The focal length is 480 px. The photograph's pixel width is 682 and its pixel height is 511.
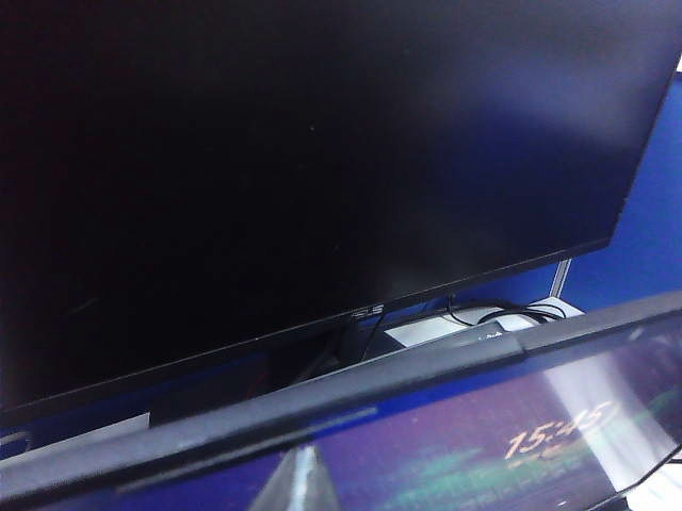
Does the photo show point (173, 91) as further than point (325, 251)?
No

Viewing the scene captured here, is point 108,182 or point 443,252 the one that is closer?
point 108,182

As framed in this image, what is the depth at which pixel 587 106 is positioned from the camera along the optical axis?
14.38 inches

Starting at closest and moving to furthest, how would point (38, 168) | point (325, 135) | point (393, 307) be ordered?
point (38, 168), point (325, 135), point (393, 307)

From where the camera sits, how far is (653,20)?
1.191 feet

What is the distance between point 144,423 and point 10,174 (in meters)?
0.278

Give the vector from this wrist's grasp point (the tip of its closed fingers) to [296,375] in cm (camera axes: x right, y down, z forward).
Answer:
(-3.4, 5.8, 29.8)

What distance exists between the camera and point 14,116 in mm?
176

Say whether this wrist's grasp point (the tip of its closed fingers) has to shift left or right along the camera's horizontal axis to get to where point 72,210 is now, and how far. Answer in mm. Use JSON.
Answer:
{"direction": "left", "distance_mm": 106}

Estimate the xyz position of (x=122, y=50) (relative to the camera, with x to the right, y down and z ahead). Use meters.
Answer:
(-0.087, -0.079, 0.186)

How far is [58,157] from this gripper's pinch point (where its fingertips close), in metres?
0.162

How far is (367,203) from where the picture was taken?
0.946 ft

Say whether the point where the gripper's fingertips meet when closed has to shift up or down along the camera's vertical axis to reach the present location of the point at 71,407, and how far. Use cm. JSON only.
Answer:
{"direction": "down", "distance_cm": 3.7}

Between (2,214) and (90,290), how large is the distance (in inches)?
1.91

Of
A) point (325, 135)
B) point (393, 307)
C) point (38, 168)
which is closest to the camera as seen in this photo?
point (38, 168)

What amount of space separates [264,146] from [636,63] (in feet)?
1.027

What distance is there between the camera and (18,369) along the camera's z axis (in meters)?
0.220

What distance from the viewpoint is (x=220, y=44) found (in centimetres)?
20.4

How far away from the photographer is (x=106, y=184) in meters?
0.205

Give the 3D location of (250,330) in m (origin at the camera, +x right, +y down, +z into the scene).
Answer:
(-0.058, 0.043, 0.285)

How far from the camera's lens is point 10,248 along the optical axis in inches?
7.70

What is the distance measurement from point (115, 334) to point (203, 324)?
0.043 m

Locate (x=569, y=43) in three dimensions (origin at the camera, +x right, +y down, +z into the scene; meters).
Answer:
(0.145, -0.142, 0.322)

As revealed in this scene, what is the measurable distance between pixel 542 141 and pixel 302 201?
0.649 ft

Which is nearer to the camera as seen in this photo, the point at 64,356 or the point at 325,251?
the point at 64,356

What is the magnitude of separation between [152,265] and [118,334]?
0.131ft

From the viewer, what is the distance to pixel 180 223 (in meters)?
0.230
